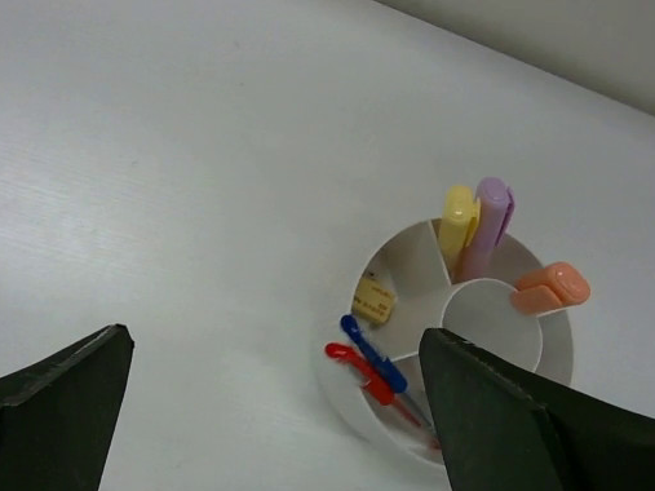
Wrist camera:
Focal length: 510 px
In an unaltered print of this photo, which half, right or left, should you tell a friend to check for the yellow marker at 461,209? right
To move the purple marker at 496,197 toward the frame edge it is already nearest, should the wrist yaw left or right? left
